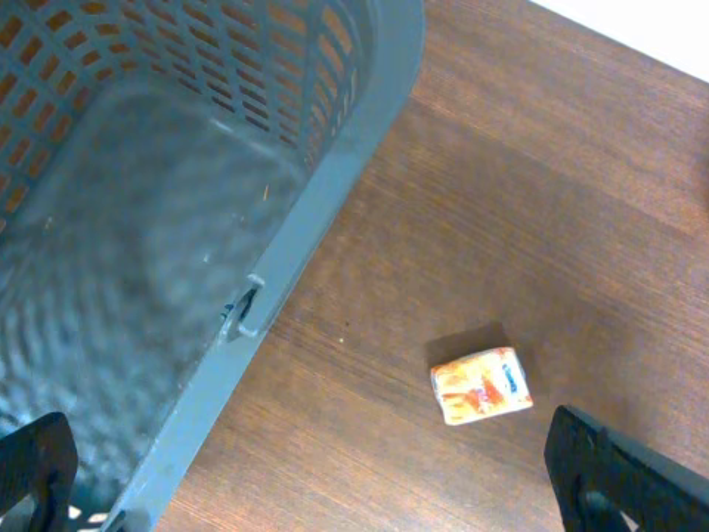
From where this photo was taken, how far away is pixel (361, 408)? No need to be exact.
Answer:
18 inches
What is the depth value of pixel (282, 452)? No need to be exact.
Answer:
17 inches
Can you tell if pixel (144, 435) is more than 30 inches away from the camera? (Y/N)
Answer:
N
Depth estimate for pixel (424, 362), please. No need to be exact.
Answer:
18 inches
